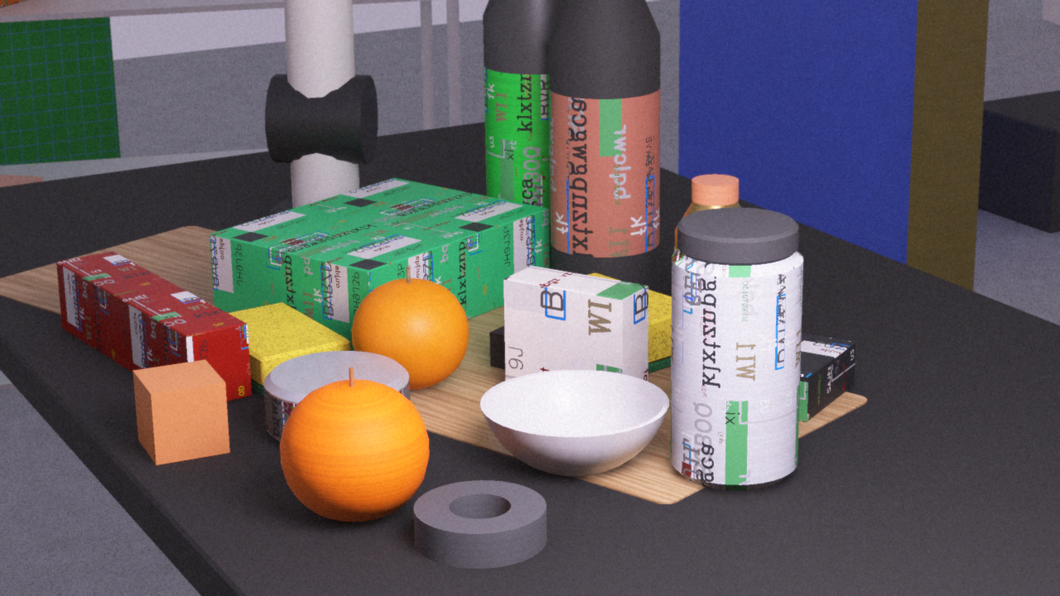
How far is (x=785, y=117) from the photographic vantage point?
405.6 centimetres

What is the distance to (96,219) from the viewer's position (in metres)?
1.663

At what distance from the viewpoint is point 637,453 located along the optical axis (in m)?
1.136

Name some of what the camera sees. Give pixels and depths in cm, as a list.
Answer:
- cube (181, 411): 116.4 cm

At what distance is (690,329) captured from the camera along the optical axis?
3.593ft

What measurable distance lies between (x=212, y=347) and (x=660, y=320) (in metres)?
0.279

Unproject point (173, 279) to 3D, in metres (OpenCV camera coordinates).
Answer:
(-0.260, -0.014, 1.501)

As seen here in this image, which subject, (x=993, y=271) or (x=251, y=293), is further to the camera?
(x=993, y=271)

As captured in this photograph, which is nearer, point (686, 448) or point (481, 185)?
point (686, 448)

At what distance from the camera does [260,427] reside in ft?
4.002

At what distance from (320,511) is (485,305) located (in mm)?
370

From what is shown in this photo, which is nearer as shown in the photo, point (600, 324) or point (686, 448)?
point (686, 448)

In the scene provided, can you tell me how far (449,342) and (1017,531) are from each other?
0.365 meters

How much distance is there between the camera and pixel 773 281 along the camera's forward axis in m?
1.078

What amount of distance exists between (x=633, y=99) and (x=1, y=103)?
2427mm

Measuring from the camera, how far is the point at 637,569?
1.028 metres

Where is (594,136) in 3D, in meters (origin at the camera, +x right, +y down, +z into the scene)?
(0.043, -0.108, 1.379)

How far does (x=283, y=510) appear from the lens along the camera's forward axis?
1103 mm
